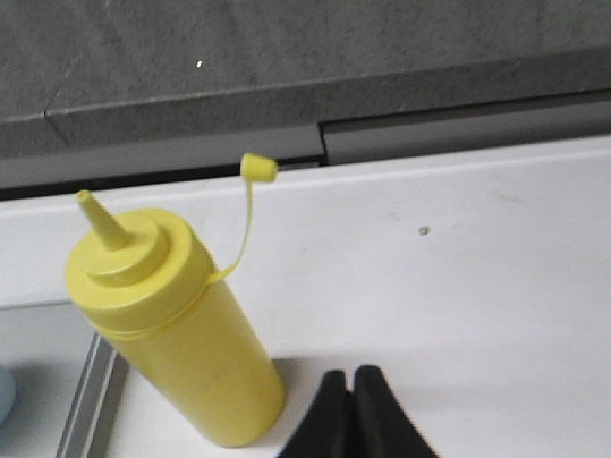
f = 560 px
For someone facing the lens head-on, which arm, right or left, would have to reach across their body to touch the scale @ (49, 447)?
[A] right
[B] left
[B] left

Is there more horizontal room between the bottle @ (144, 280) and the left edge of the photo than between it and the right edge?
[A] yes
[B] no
[B] no

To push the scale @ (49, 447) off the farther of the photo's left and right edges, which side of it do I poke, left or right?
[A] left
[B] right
[A] left

